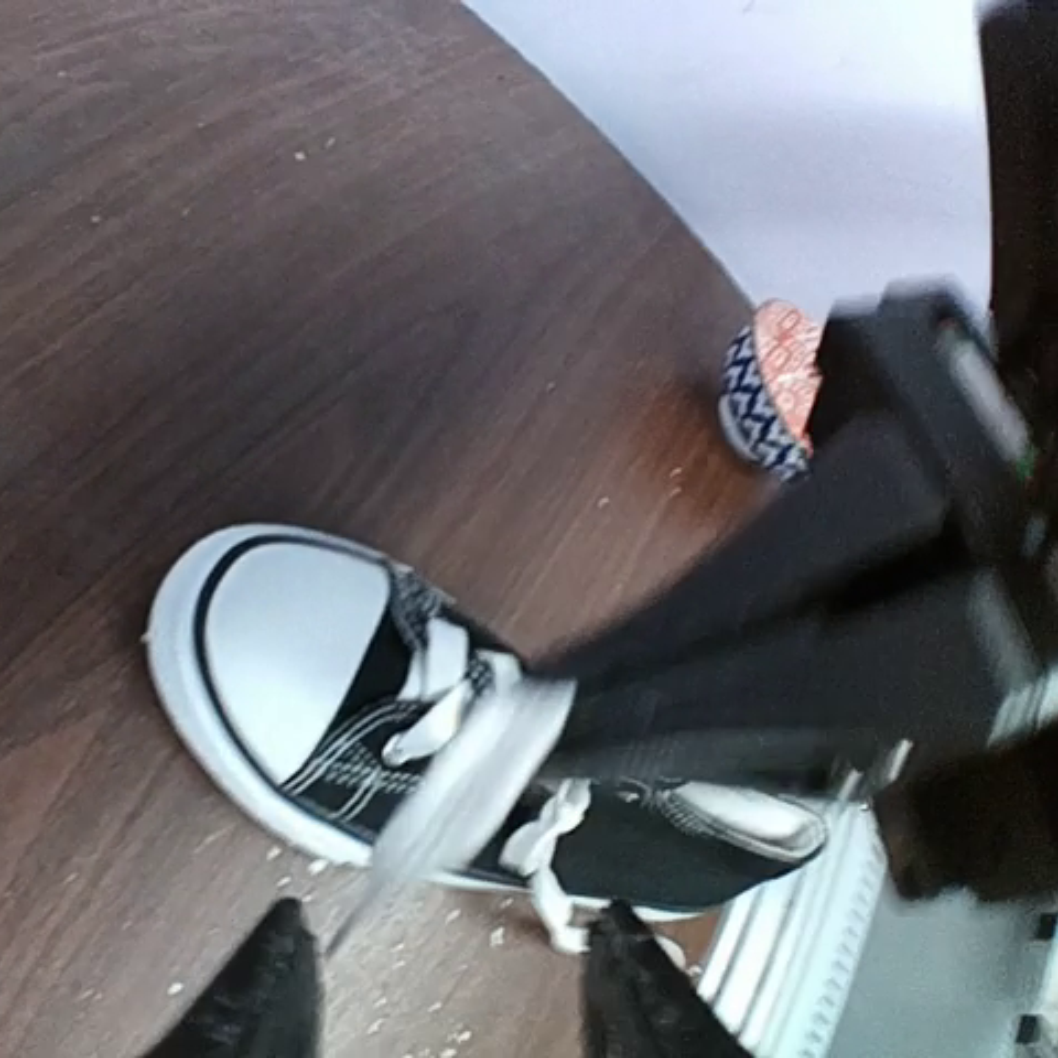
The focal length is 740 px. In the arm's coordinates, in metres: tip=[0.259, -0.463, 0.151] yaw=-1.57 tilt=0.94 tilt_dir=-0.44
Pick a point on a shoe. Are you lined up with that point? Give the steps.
Shoe: at (316, 671)
Going straight down, the gripper lands at: (217, 876)
Error right in the picture: about 0.014 m
Error up in the picture: about 0.059 m
Picture right, in the arm's axes = (cos(yaw), sin(yaw)) = (cos(-1.57), sin(-1.57)) = (0.001, -1.000)
Picture up, in the arm's axes = (-sin(yaw), cos(yaw)) = (1.000, 0.001)
Move = error right * picture right + error up * picture up = 0.014 * (0.001, -1.000) + 0.059 * (1.000, 0.001) = (0.059, -0.014) m
New position = tip + move = (0.259, -0.463) + (0.059, -0.014) = (0.318, -0.477) m
Distance to move = sqrt(0.059^2 + (-0.014)^2) = 0.061 m
Lined up (within 0.02 m)? 0.061 >= 0.02, so no
